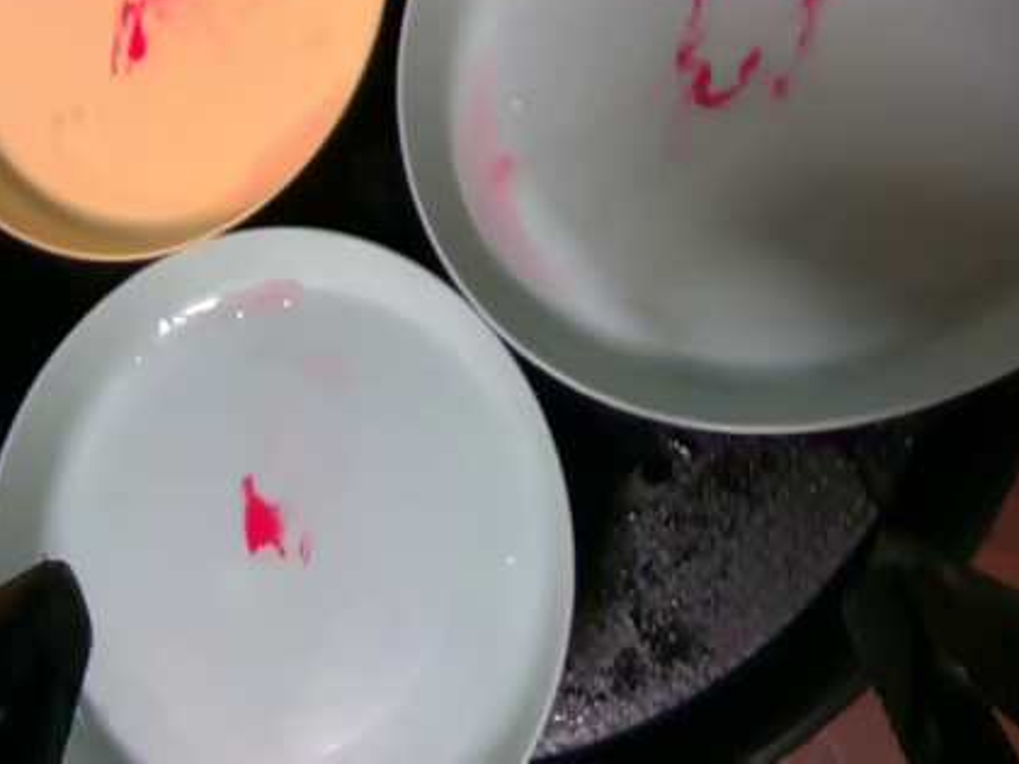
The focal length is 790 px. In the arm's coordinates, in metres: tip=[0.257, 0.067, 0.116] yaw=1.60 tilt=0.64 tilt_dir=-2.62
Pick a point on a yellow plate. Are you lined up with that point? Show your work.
Yellow plate: pixel (144, 59)
Where the gripper would land if lowered straight down: (606, 508)
Gap right in the picture: about -0.146 m
Gap up in the picture: about 0.141 m
Picture right, in the arm's axes = (cos(yaw), sin(yaw)) = (cos(1.60), sin(1.60)) = (-0.029, 1.000)
Picture up, in the arm's axes = (-sin(yaw), cos(yaw)) = (-1.000, -0.029)
Move = gap right * picture right + gap up * picture up = -0.146 * (-0.029, 1.000) + 0.141 * (-1.000, -0.029) = (-0.137, -0.150) m
Target = tip + move = (0.257, 0.067) + (-0.137, -0.150) = (0.120, -0.083) m
Length of the move = sqrt((-0.137)^2 + (-0.150)^2) = 0.203 m
Lined up (within 0.02 m)? 0.203 >= 0.02, so no
